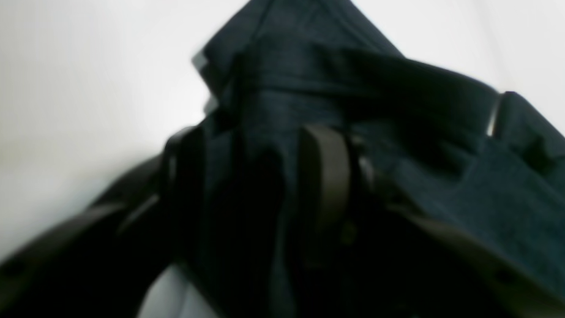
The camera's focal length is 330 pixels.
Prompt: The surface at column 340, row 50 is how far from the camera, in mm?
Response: About 159 mm.

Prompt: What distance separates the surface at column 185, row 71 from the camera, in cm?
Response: Estimated at 13.9 cm.

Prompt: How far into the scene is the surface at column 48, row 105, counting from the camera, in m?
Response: Depth: 0.112 m.

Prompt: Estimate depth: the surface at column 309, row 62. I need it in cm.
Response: I'd say 15.2 cm.

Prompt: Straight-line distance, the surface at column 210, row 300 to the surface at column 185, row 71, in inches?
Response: Best guess: 3.6 in.

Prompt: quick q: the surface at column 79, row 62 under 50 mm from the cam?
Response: nope

